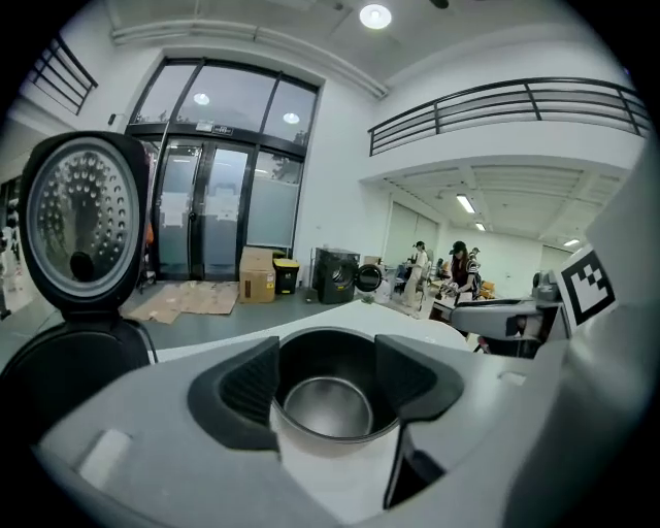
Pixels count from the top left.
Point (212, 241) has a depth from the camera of 2.28 m.
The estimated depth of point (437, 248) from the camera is 5.51 m.
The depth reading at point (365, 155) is 3.02 m.
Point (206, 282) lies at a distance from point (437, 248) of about 7.30 m.
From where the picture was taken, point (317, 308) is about 2.23 m away.
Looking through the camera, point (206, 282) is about 2.27 m away.
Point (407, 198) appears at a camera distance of 4.07 m.
